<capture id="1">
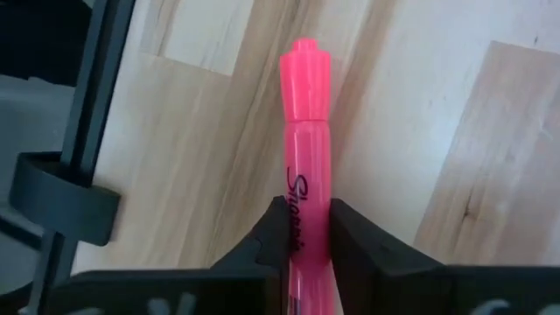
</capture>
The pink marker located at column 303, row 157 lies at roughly 92 mm from the camera.
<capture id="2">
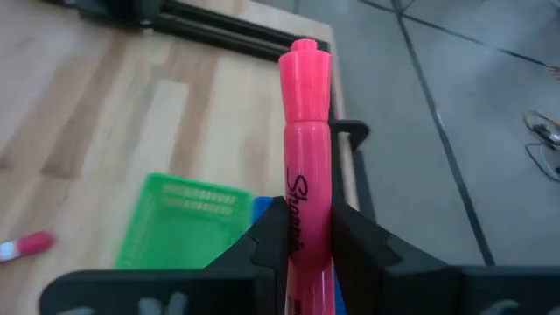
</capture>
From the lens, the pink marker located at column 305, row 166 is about 94 mm away.
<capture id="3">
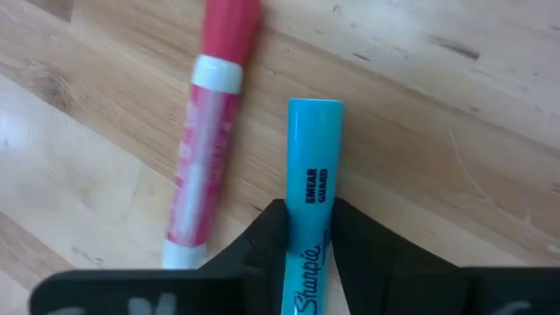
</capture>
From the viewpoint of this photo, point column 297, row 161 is 83 mm away.
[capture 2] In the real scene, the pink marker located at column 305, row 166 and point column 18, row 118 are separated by 402 mm, point to point.
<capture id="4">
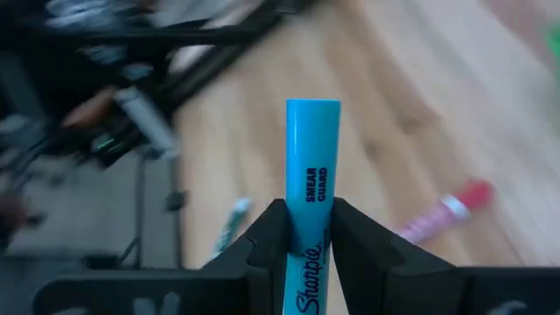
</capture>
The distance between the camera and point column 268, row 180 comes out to 390 mm.
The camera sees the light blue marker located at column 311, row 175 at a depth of 89 mm.
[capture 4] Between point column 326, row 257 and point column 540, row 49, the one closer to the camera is point column 326, row 257.
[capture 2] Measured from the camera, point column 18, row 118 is 332 mm away.
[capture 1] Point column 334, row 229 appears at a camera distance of 87 mm.
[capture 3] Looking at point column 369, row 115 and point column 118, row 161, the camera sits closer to point column 369, row 115.
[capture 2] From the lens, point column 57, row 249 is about 280 mm away.
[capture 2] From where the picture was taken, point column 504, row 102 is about 2408 mm away.
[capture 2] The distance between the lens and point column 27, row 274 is 263 mm.
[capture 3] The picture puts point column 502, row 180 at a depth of 77 mm.
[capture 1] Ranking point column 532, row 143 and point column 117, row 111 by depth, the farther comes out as point column 117, row 111.
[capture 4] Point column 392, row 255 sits 63 mm from the camera.
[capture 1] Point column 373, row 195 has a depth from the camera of 101 mm.
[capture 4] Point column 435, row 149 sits 278 mm from the camera.
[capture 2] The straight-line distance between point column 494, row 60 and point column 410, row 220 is 2303 mm.
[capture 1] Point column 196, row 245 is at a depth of 117 mm.
